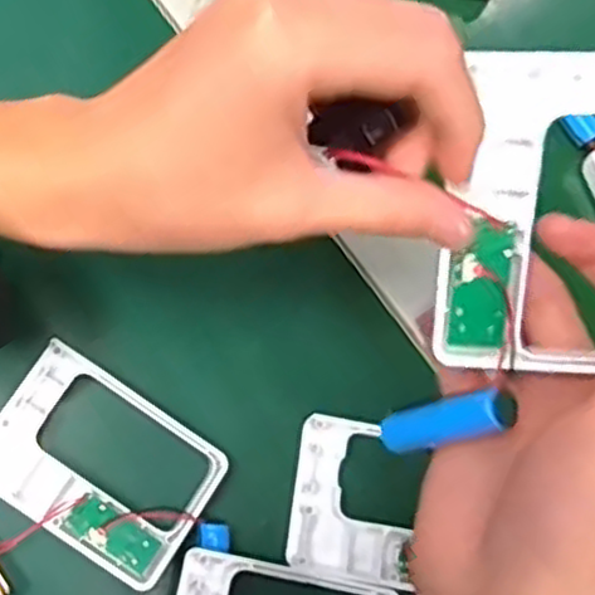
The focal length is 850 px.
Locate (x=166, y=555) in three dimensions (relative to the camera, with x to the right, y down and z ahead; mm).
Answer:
(-55, 108, 350)

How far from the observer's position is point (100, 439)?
1.205 feet

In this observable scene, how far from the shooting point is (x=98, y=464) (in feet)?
1.20

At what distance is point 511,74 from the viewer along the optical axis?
0.26 metres

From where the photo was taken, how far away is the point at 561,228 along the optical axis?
0.903ft

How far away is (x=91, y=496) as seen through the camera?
13.69 inches

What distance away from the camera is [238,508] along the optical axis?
37.1 centimetres

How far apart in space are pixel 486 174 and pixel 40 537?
23.4 cm

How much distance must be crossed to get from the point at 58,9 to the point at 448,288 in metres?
0.28

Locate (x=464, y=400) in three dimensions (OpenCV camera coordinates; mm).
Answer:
(53, 34, 287)

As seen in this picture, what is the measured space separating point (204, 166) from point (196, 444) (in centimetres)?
16.1

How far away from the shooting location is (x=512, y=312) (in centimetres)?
27.3

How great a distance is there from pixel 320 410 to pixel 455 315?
0.12 m

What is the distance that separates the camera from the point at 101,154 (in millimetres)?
244

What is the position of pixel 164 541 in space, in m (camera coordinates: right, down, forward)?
(-0.057, 0.103, 0.351)

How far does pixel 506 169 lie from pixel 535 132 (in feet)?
0.04

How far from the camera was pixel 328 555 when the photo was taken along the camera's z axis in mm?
376

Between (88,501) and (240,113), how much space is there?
0.641 ft
